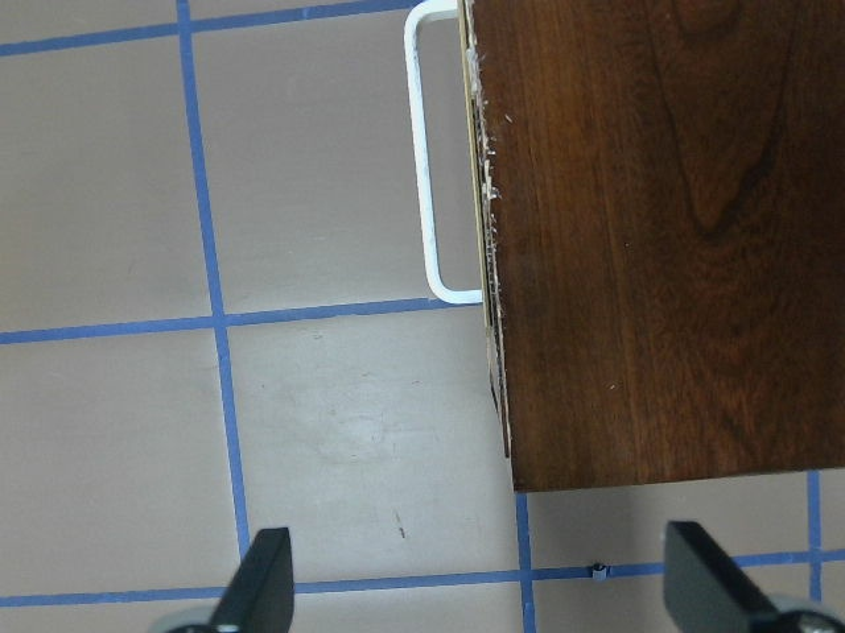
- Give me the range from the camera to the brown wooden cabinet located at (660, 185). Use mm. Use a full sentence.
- The camera is separated from the brown wooden cabinet located at (660, 185) by 282 millimeters.
